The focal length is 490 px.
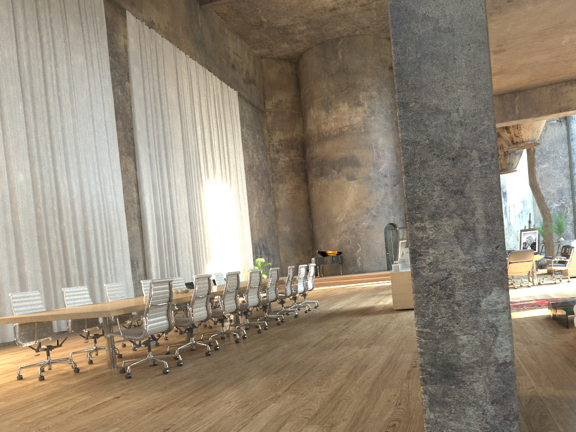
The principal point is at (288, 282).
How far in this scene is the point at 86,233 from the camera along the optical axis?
38.5ft

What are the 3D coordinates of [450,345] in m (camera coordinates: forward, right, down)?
(2.45, 0.80, 0.31)

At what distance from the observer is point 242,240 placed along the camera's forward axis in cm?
2045

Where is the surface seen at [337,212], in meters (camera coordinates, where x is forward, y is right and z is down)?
(24.04, 2.42, -3.43)

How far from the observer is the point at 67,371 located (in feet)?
19.9

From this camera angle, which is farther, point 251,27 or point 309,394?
point 251,27

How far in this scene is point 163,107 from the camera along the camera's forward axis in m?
15.4

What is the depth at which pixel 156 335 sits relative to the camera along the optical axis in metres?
8.71

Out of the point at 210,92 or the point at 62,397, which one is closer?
the point at 62,397

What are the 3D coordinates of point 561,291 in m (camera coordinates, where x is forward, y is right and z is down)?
(9.98, 5.51, 0.17)

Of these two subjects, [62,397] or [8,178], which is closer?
[62,397]

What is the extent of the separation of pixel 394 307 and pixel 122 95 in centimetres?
986

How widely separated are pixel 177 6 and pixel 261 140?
25.6 feet

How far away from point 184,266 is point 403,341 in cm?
1109

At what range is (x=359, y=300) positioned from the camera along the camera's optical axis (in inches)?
484

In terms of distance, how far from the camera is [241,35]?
73.1ft

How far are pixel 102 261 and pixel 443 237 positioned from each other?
11191 mm

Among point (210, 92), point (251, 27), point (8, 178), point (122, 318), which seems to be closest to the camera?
point (122, 318)

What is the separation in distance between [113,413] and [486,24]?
3586 millimetres

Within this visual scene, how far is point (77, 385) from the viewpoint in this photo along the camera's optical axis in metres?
5.14

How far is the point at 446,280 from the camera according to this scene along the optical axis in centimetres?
244

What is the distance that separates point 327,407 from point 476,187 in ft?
6.16

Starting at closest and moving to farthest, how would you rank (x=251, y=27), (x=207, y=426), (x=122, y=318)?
(x=207, y=426) → (x=122, y=318) → (x=251, y=27)
